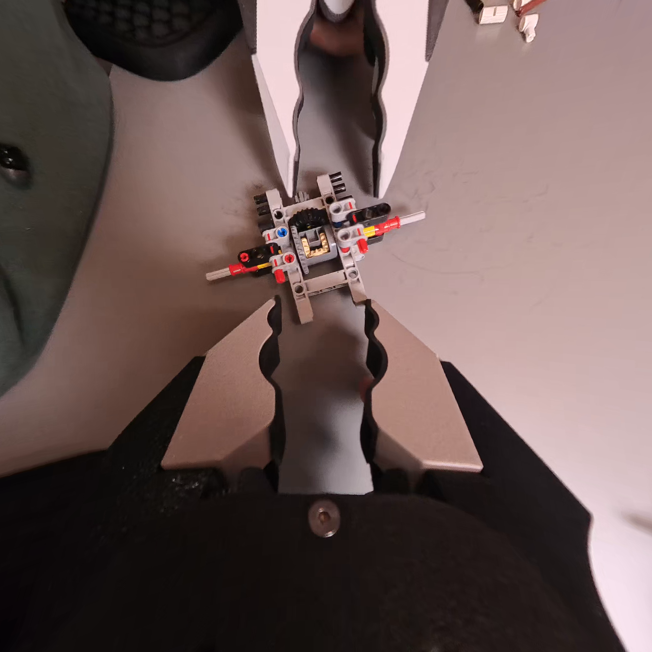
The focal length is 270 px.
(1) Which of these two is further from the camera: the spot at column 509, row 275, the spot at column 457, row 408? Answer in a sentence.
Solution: The spot at column 509, row 275 is deeper.
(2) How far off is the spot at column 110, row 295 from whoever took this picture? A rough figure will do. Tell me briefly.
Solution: Somewhere near 19 cm.
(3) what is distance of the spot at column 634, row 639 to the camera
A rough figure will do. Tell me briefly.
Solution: Looks like 12 cm.
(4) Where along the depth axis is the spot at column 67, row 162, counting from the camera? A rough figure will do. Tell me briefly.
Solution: Around 20 cm.
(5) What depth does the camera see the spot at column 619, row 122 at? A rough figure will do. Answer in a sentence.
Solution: I'd estimate 17 cm.
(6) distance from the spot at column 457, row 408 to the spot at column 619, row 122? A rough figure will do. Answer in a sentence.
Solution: They're about 23 cm apart.
